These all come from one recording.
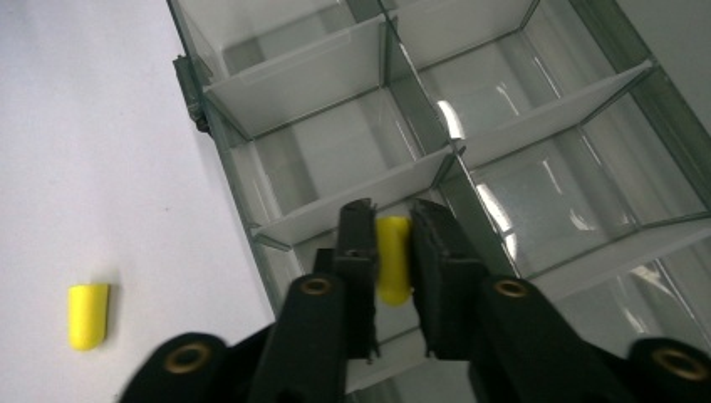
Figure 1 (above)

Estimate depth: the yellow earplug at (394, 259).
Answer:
89 mm
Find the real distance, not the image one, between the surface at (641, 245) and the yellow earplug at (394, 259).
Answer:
79 mm
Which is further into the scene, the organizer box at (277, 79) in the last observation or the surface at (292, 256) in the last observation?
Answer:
the surface at (292, 256) in the last observation
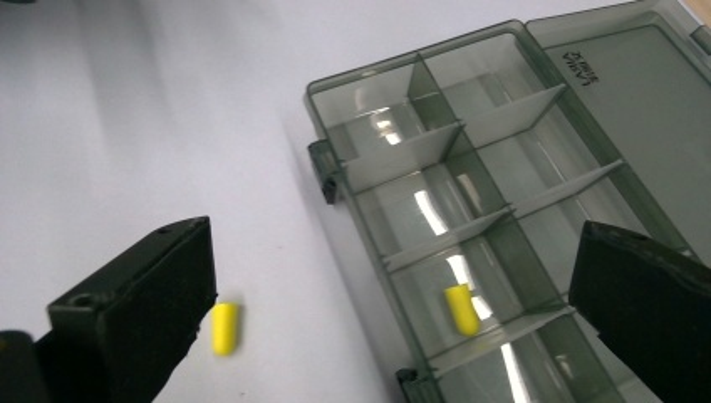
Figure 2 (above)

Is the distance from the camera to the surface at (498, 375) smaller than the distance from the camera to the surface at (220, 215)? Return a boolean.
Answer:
true
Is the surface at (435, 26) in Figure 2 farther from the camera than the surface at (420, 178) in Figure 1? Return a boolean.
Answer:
true
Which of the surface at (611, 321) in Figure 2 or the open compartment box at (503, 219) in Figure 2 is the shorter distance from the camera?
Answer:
the surface at (611, 321) in Figure 2
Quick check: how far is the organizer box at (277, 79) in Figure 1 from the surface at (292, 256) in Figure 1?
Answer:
66 mm
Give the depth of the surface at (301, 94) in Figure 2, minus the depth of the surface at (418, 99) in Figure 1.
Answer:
116 mm
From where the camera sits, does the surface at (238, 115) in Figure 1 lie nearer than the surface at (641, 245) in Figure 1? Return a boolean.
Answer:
false
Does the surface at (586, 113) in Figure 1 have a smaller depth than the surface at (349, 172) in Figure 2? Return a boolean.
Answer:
true
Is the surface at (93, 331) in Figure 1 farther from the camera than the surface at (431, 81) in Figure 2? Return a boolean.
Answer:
false
